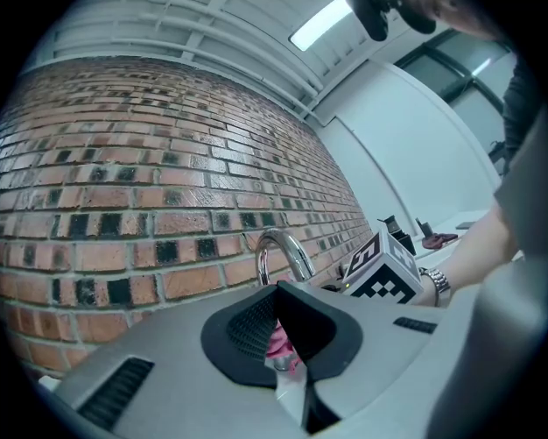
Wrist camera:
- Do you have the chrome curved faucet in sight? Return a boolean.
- True
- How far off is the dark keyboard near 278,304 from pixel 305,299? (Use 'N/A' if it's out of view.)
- N/A
